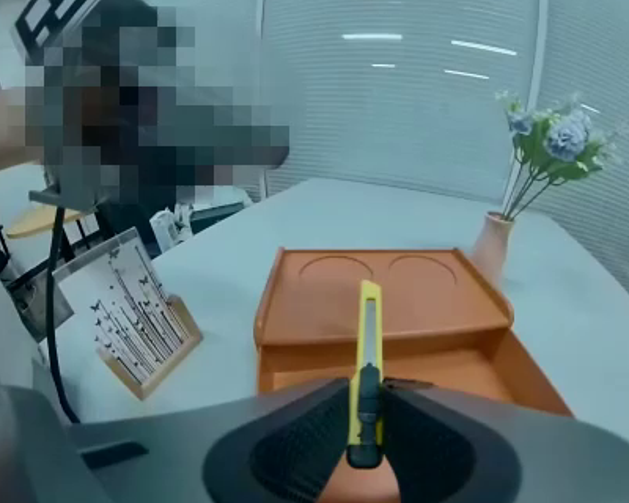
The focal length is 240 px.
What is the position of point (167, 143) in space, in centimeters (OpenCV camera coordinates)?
(-8.1, -5.8, 11.8)

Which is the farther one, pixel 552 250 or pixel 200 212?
pixel 200 212

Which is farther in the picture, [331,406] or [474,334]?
[474,334]

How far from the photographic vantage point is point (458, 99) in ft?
2.249

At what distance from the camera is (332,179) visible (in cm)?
102.2

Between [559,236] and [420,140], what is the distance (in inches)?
24.08

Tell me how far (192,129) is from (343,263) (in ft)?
0.699

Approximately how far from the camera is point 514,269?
37.1 centimetres

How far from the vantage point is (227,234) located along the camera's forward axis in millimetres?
549

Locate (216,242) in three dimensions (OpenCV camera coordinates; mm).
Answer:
(-215, -19, 517)

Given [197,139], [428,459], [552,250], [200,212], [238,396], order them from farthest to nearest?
[200,212], [552,250], [238,396], [197,139], [428,459]

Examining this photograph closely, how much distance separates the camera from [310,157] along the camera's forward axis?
106.1cm

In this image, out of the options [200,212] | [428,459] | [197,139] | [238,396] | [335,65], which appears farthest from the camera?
[200,212]

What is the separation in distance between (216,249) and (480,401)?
0.505 metres

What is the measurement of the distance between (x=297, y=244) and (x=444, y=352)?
34.9 cm

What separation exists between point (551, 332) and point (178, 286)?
0.586 meters

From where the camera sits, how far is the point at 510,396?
160 millimetres

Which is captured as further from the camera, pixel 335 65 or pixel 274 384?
pixel 335 65

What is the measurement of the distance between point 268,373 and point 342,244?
325 mm

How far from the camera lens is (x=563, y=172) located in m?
0.178

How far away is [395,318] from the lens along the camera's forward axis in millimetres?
205

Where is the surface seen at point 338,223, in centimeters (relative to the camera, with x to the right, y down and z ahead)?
(5.9, -6.8, 58.2)

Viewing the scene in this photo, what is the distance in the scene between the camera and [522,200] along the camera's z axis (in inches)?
28.12
